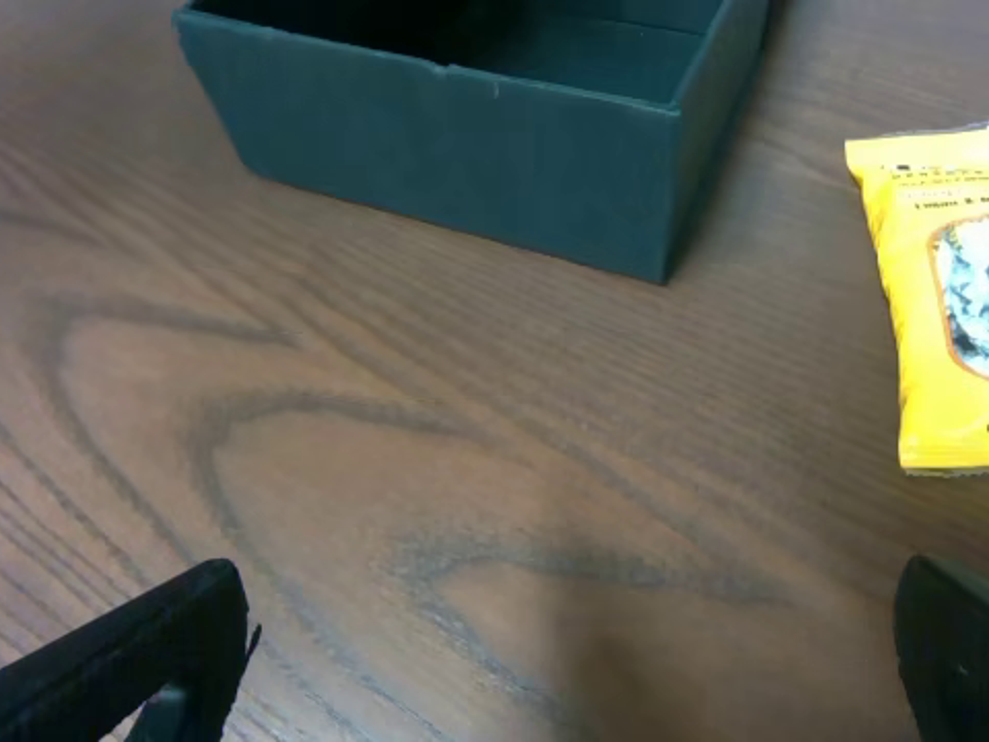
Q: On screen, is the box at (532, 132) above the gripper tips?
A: yes
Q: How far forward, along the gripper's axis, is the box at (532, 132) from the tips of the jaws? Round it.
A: 0.15 metres
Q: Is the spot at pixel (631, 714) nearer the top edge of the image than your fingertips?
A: no
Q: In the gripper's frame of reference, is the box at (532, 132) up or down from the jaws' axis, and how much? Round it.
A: 0.05 metres up
